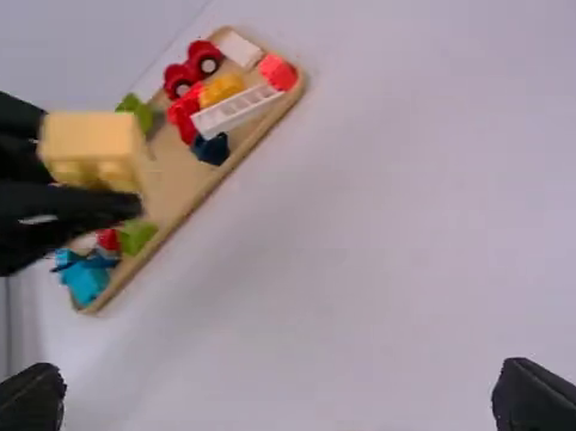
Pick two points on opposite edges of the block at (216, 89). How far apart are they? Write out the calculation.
Physical size ≈ 6.0 cm
Endpoints: (198, 98), (242, 78)
Size in the image = √((242 - 198)² + (98 - 78)²) = 48 px
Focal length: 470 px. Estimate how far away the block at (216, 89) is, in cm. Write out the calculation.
Depth = focal length · physical size / size in the image = 470 · 6.0 / 48 = 58.8 cm
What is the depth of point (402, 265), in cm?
33.5
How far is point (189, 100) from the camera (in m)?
0.61
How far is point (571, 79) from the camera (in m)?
0.33
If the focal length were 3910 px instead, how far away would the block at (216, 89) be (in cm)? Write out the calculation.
Depth = focal length · physical size / size in the image = 3910 · 6.0 / 48 = 488.8 cm
